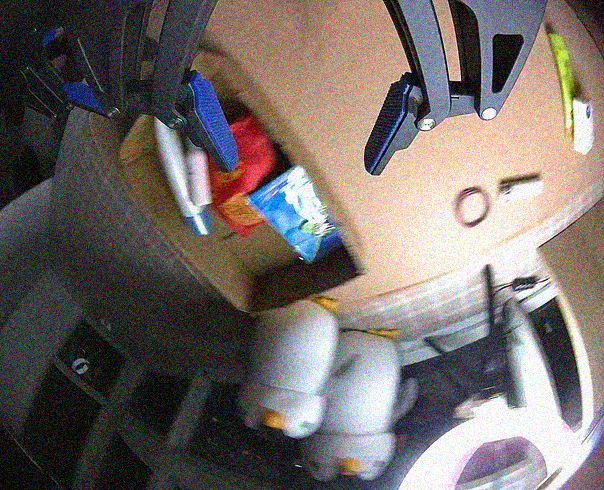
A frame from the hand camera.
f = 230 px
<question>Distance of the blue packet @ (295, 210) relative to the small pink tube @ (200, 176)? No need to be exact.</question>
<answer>about 10 cm</answer>
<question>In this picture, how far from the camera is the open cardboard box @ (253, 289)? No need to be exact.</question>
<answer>about 31 cm</answer>
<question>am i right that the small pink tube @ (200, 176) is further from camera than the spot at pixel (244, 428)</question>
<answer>no</answer>
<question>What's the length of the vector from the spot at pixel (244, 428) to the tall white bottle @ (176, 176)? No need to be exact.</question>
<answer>about 65 cm</answer>
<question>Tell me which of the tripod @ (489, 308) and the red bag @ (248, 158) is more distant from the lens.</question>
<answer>the tripod</answer>
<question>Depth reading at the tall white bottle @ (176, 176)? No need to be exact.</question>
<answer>about 20 cm</answer>
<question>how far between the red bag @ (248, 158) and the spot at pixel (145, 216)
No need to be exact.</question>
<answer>about 25 cm</answer>
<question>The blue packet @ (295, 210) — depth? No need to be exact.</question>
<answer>about 22 cm</answer>
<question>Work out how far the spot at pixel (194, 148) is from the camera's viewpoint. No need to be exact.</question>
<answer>about 20 cm</answer>
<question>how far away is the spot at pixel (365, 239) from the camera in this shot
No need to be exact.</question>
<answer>about 28 cm</answer>
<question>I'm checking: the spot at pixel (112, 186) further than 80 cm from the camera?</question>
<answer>no</answer>
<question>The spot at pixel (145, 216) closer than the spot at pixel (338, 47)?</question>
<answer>no</answer>
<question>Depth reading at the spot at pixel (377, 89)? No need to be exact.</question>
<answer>about 19 cm</answer>
